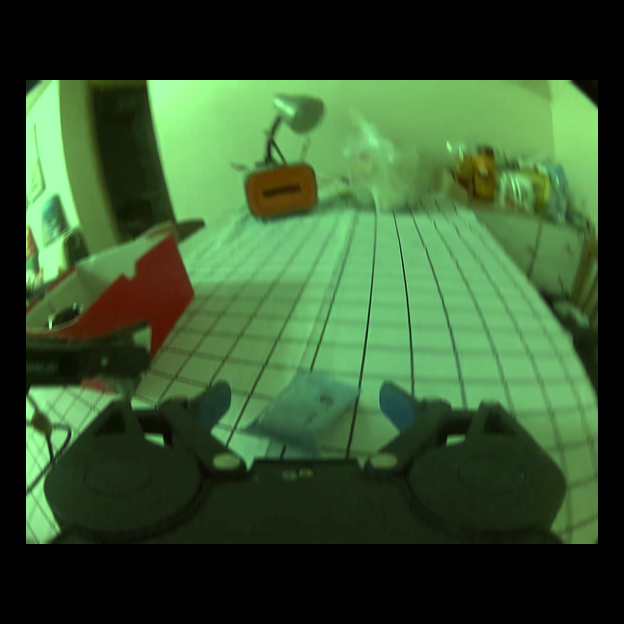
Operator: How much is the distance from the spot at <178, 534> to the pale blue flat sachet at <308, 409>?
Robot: 0.178 metres
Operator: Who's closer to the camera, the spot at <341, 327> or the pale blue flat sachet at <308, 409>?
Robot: the pale blue flat sachet at <308, 409>
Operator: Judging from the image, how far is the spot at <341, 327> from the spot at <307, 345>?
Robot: 0.044 metres
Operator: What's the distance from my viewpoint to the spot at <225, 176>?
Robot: 1.020 metres
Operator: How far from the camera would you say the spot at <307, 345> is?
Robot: 0.271 metres
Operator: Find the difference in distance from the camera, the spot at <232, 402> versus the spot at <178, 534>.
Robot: 0.190 metres
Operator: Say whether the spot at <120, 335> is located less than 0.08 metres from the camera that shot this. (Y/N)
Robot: N
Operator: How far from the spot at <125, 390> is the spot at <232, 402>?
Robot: 0.101 metres
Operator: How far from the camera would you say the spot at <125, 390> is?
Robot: 0.140 metres
